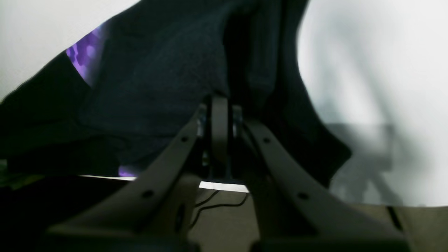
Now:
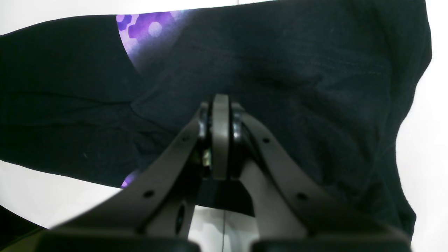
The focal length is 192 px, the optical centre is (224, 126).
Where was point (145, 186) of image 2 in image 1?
on the gripper
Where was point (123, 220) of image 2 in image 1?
on the gripper
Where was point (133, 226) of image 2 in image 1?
on the gripper
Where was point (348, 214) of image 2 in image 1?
on the gripper
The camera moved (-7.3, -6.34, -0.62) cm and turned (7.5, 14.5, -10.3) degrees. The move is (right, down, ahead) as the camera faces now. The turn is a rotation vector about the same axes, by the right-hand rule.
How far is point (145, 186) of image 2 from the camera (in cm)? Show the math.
Match in image 1: it moves with the camera, so can't triangulate
Depth by eye ≈ 6.1 cm
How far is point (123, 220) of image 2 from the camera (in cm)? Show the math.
Match in image 1: it moves with the camera, so can't triangulate
Depth by eye ≈ 4.8 cm
